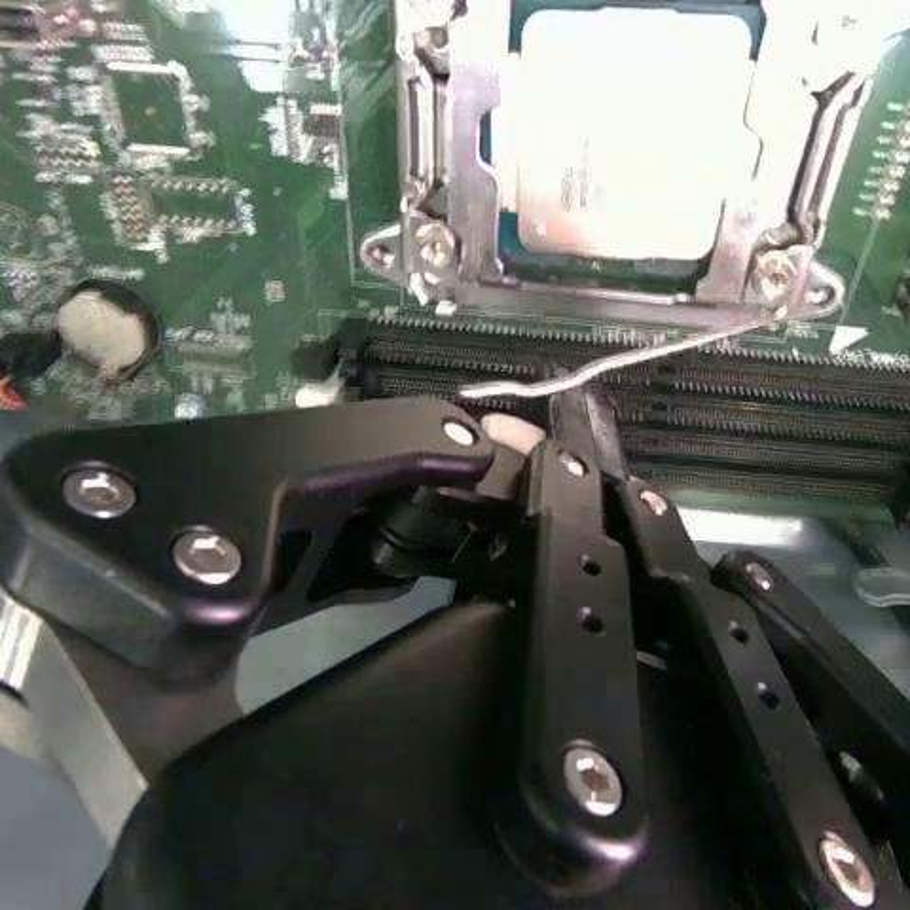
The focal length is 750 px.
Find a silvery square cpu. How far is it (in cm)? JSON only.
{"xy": [628, 133], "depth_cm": 13.6}
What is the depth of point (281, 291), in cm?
17.1
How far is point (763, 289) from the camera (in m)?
0.15
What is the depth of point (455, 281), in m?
0.16
